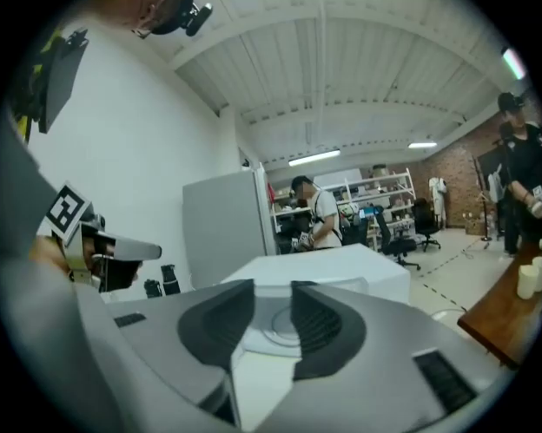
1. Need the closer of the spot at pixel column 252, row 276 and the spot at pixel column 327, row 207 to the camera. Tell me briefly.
I'd say the spot at pixel column 252, row 276.
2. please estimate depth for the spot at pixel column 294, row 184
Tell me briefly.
Roughly 1367 millimetres.
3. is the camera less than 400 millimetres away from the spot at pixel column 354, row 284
yes
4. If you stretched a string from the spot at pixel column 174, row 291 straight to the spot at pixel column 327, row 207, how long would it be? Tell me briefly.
Approximately 1297 millimetres.
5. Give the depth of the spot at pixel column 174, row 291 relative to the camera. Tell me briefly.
That's 574 millimetres.
